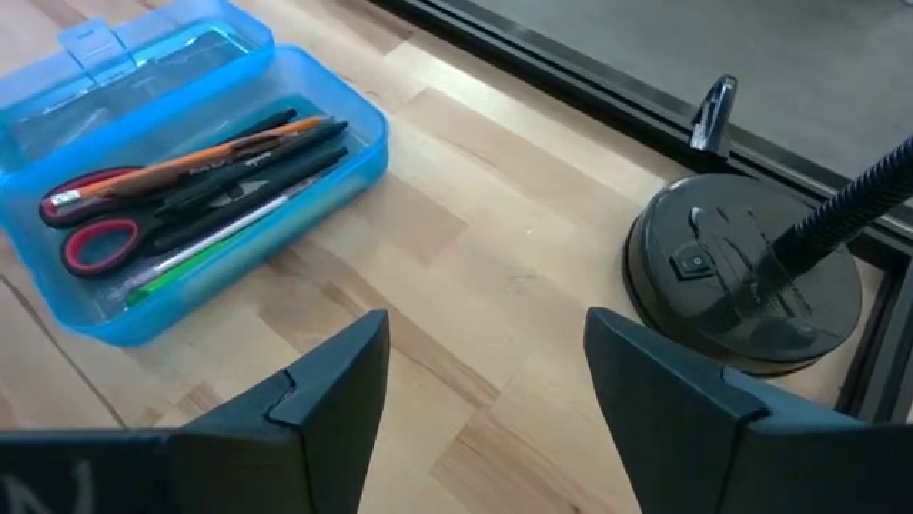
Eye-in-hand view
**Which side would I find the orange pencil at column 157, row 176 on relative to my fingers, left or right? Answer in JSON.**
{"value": "left"}

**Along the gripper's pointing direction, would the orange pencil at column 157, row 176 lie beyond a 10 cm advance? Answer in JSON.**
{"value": true}

